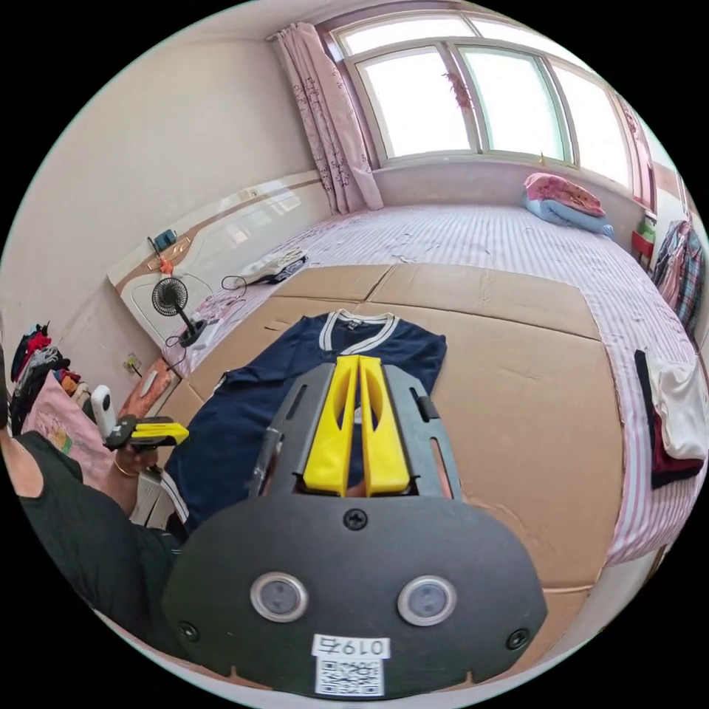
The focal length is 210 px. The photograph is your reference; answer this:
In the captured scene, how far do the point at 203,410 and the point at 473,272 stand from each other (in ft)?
3.59

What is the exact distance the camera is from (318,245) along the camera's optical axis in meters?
1.59

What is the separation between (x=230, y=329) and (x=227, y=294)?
61.2 centimetres

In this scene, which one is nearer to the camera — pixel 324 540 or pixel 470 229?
pixel 324 540

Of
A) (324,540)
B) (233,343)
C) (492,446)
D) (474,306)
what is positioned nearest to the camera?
(324,540)

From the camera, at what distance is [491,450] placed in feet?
1.02

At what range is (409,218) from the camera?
62.09 inches

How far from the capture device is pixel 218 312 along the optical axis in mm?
1177

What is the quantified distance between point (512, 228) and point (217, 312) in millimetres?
2076

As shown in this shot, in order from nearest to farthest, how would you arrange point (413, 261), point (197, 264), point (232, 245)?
1. point (413, 261)
2. point (197, 264)
3. point (232, 245)

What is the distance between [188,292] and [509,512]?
6.701 feet

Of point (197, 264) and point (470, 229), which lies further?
point (197, 264)

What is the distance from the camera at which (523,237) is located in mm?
883

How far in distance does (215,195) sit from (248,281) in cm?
103.5

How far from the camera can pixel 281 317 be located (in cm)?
84.8

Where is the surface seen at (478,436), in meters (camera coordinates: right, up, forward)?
(0.229, -0.144, 0.337)

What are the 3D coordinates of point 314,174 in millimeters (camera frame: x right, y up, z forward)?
(-539, 2348, 1988)

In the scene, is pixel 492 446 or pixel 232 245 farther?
pixel 232 245

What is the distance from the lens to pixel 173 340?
111.1 cm

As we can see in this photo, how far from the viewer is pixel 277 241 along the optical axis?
186.5cm

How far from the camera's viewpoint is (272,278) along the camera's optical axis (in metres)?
1.23

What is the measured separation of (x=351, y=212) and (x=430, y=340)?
8.547ft

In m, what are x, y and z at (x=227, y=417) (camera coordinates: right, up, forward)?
(-0.370, -0.165, 0.513)
